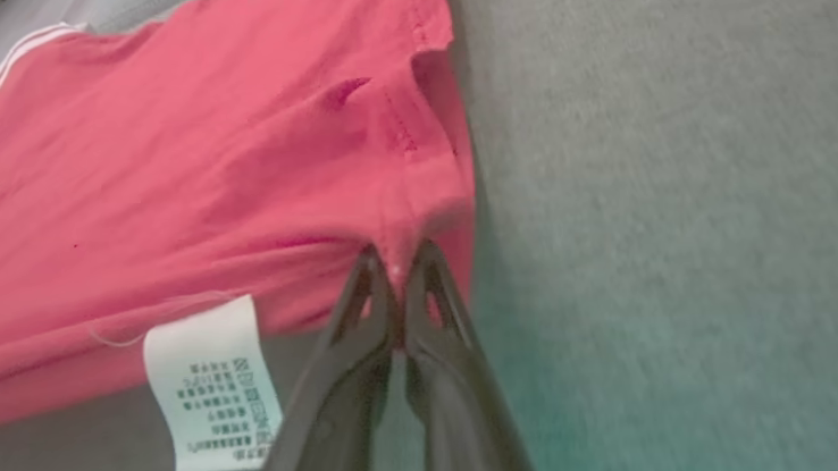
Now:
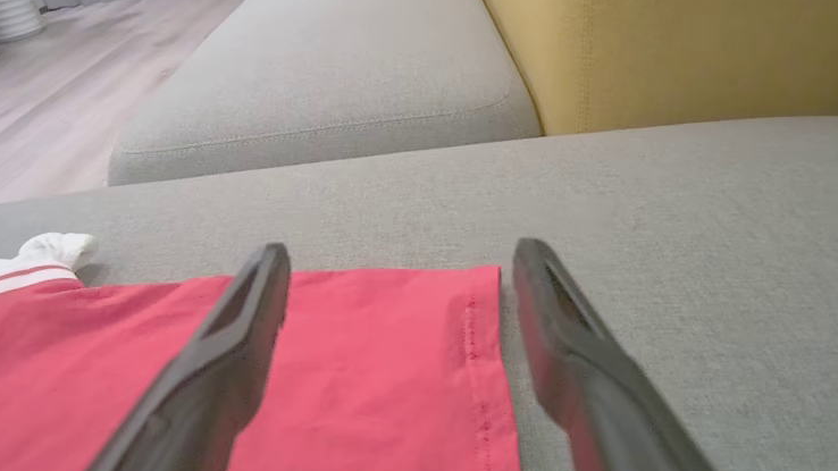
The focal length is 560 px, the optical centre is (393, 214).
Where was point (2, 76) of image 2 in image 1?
[14, 16]
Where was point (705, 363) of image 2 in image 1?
out of view
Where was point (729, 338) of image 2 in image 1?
out of view
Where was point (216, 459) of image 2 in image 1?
on the gripper
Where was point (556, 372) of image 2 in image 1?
on the gripper
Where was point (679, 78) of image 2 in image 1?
out of view
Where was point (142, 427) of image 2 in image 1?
on the gripper
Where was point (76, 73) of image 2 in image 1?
out of view
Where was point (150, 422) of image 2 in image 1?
on the gripper
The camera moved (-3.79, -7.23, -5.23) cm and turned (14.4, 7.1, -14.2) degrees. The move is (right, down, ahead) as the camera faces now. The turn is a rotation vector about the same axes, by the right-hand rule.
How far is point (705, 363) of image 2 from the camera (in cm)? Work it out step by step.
In image 1: out of view, so can't triangulate
Estimated depth ≈ 26.6 cm
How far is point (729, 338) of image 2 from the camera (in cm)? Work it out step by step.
In image 1: out of view, so can't triangulate
Estimated depth ≈ 27.6 cm
